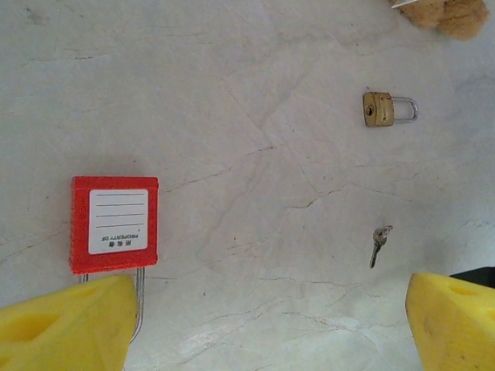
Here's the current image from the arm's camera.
Prompt: The brass padlock at (384,111) is the target. Which way does the red padlock at (114,224) have to move in the image to reach it, right or left?
A. left
B. right
Response: B

Prompt: Is the gripper positioned left of the small loose key?
A. Yes
B. No
Response: A

Prompt: Which way, closer to the camera or farther from it, must the brass padlock at (384,111) be carried to arrive at the red padlock at (114,224)?
A. farther
B. closer
Response: B

Prompt: The red padlock at (114,224) is where the small loose key needs to go. Does it have to move closer to the camera or farther from the camera?
A. farther
B. closer
Response: B

Prompt: Within the camera frame, is the brass padlock at (384,111) situated up or down from the red padlock at (114,224)?
A. down
B. up
Response: B

Prompt: Starting at the small loose key in the picture, would you move down or up to reach the brass padlock at (384,111)?
A. up
B. down
Response: A

